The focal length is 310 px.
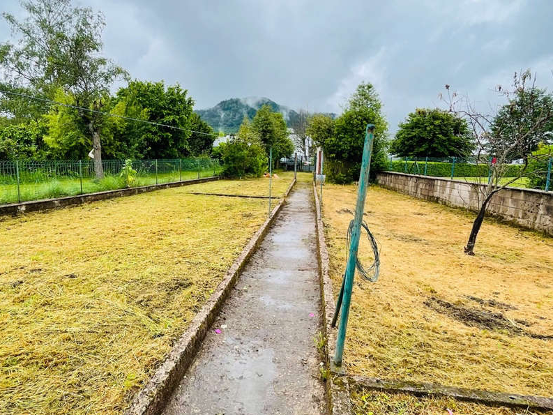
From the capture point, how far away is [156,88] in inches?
850

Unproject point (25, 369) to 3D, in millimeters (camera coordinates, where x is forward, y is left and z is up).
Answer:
(2090, 1866, -1200)

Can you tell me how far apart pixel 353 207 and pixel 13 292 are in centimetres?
1006

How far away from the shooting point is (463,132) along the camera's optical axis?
259 inches

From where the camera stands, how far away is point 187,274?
159 inches

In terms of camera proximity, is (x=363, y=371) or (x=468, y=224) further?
(x=468, y=224)

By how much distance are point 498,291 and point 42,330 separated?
17.1ft

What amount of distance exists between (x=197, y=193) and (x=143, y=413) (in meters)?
12.3

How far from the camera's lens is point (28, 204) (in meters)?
7.67

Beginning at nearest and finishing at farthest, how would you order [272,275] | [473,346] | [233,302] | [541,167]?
[473,346]
[233,302]
[272,275]
[541,167]

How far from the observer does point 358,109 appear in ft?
76.0

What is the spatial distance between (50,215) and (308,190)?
1310 cm

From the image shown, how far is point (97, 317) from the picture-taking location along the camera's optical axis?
285cm

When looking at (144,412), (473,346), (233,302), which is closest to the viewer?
(144,412)

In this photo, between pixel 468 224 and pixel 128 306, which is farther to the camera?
pixel 468 224

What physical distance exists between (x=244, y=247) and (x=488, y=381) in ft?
11.9

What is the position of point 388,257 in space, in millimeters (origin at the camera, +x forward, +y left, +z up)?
(5462, -1825, -835)

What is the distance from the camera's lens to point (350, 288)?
92.9 inches

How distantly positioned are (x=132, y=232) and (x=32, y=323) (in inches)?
142

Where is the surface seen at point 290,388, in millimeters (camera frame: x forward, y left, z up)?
(2344, -85, -1344)

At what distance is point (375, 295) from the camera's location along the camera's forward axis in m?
3.91

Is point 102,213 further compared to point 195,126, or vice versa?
point 195,126

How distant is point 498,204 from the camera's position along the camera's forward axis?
9.37 m
